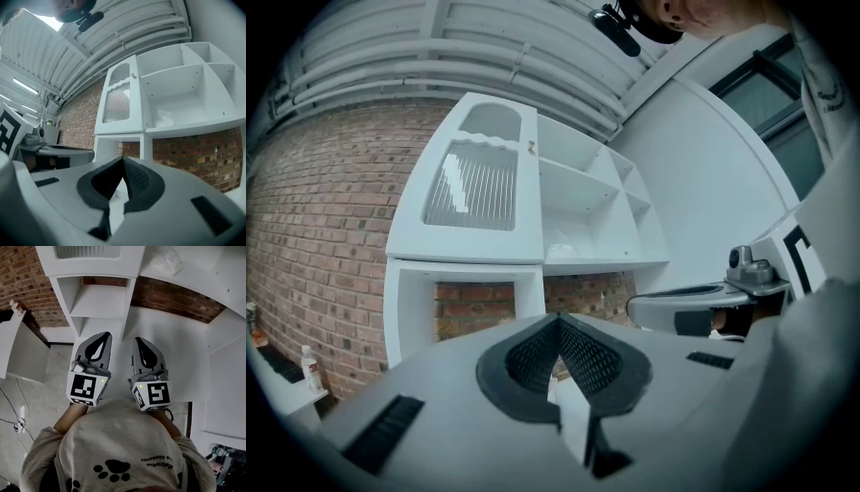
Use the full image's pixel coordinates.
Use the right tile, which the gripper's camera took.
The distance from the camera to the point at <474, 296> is 0.454 metres.
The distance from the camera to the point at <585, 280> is 0.695 metres.
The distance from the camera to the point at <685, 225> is 0.739 metres.
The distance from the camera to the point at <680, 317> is 0.076 metres.
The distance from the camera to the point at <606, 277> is 0.762 metres.
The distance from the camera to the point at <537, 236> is 0.293 metres.
